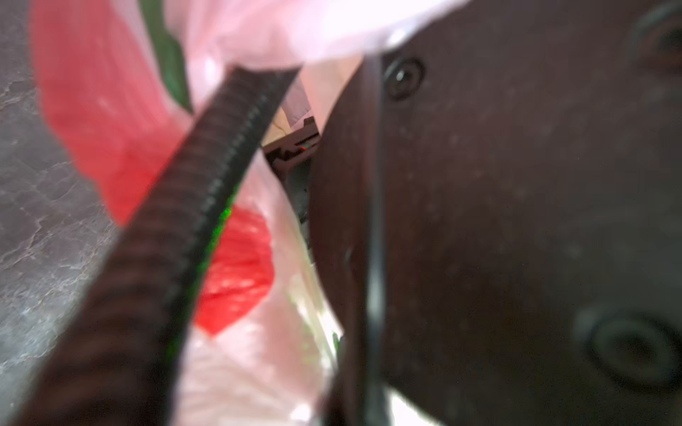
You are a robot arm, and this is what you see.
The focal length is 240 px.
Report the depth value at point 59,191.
approx. 18 centimeters
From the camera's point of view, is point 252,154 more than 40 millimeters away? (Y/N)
Y
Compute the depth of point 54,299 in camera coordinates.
approx. 18 centimeters
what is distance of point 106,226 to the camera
approx. 19 centimeters
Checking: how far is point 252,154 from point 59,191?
approx. 21 centimeters
